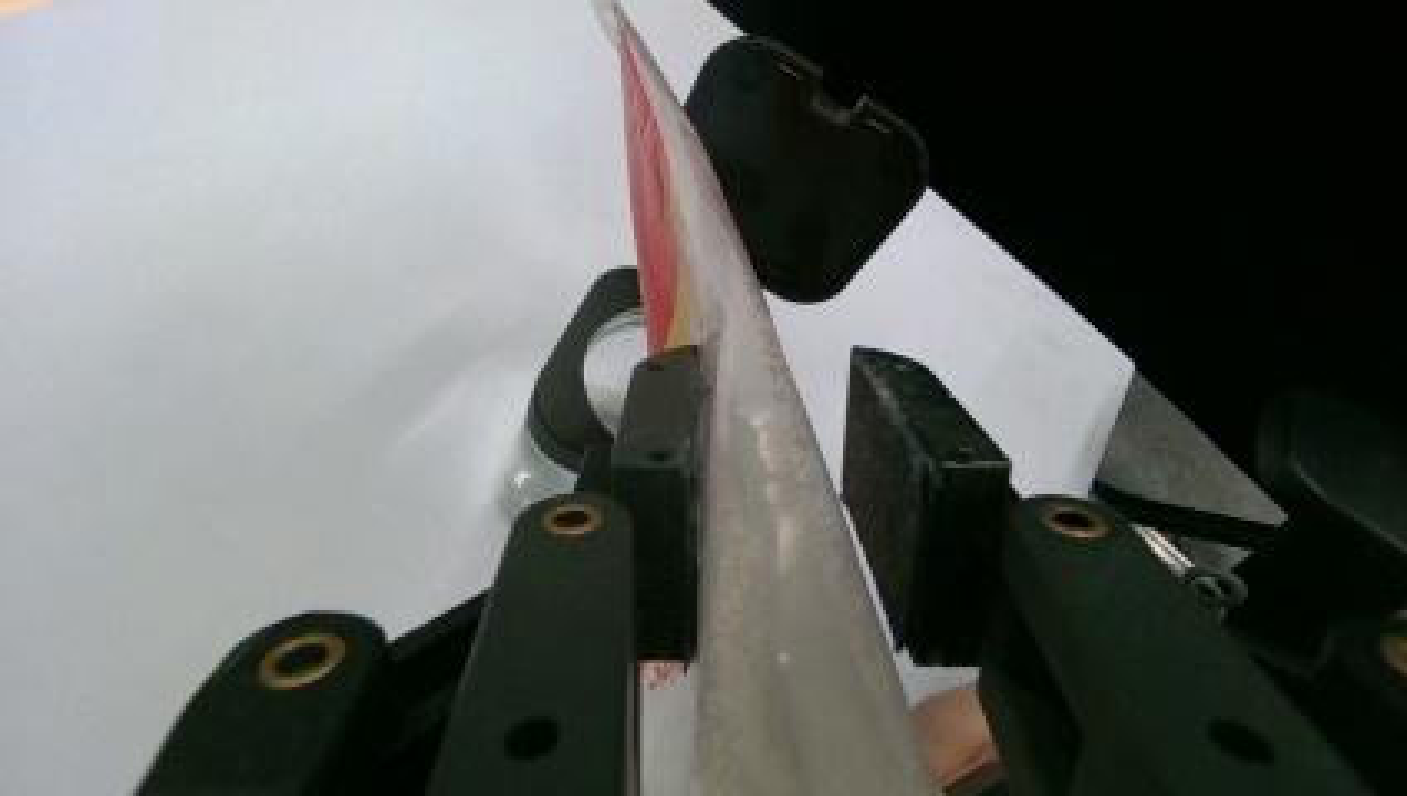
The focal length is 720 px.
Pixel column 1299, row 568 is 5 cm above the table.
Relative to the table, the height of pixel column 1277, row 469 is 7 cm.
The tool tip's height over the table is 18 cm.
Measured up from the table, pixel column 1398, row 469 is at 9 cm.
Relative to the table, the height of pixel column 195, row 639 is 0 cm.
